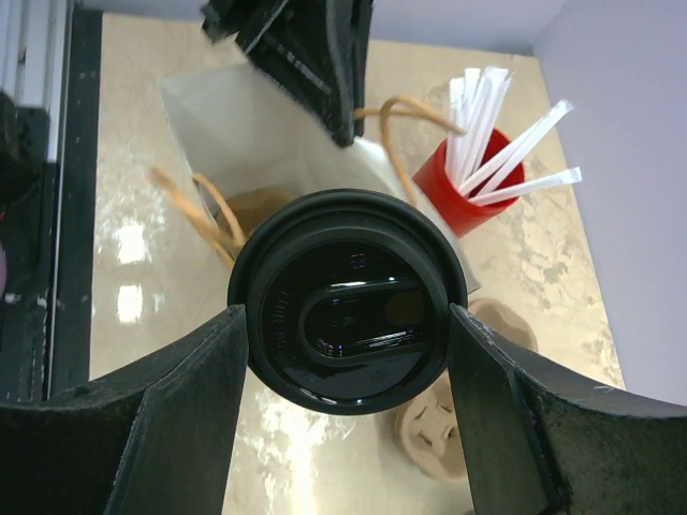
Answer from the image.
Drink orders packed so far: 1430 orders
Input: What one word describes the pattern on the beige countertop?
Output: Mottled
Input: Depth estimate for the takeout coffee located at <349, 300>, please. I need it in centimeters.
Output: ~14.4 centimeters
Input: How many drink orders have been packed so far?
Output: So far, 1430 orders have been packed.
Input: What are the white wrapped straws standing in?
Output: A red cup
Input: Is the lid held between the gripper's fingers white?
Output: No, it's black.
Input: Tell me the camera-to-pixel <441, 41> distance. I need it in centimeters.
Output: ~73.7 centimeters
